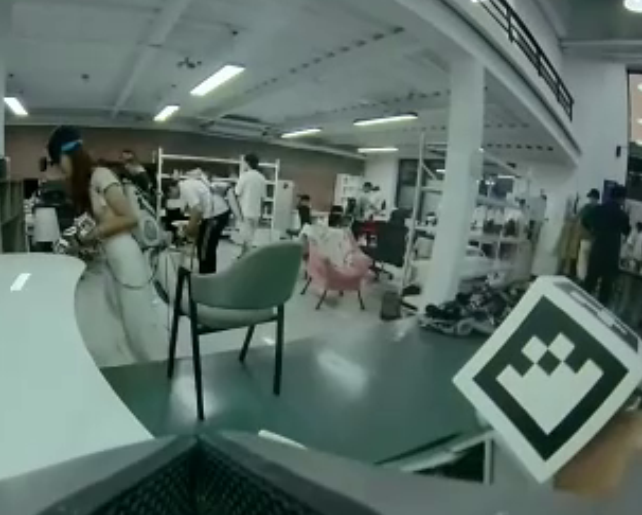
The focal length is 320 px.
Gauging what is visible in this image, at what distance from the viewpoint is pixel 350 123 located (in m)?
5.034

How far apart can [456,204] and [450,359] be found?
1.480 metres

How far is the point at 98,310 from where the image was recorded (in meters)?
2.267

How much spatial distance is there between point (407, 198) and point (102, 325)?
15.609ft

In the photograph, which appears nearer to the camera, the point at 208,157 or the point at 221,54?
the point at 221,54

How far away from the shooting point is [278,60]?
3665mm

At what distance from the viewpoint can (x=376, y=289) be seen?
476.1 centimetres

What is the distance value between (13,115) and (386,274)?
21.667ft

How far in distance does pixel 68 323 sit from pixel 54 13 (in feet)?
10.576

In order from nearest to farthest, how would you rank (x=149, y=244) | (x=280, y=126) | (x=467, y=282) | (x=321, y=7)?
(x=149, y=244) < (x=321, y=7) < (x=467, y=282) < (x=280, y=126)

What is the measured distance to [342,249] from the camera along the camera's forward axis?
3954 millimetres

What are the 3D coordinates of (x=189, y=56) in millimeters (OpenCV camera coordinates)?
(-1310, -2344, 3124)

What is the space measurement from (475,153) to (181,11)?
2.815 m

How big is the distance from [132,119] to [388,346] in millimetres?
4643

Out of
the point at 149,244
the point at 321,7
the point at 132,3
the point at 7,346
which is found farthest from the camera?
the point at 321,7

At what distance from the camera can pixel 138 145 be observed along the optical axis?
4221 millimetres

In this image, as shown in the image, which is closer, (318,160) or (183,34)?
(183,34)

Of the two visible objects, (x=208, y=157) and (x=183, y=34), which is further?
(x=208, y=157)

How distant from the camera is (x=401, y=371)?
6.620 feet

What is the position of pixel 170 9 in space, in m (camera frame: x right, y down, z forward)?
(-1.038, -2.089, 2.080)

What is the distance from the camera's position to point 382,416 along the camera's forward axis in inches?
60.36

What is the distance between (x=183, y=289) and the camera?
1.247m

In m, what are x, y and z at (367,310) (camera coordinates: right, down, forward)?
(0.534, 0.588, 3.757)
